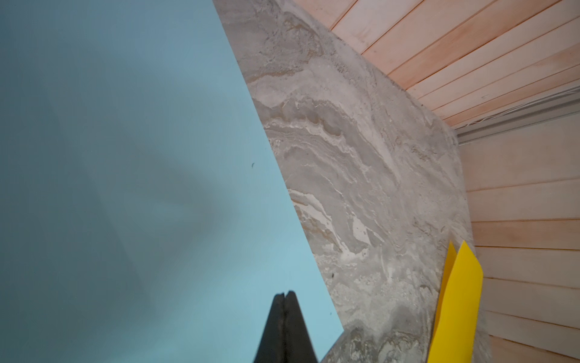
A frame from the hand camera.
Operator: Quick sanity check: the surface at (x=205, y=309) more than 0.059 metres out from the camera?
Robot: yep
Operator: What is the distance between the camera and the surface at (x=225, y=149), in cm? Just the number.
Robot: 13.9
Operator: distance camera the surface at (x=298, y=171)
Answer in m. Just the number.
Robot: 0.176
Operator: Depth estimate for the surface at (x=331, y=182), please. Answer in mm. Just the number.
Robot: 199
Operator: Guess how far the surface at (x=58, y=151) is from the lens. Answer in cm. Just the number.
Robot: 9.2
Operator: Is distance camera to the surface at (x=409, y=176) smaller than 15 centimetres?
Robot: nope
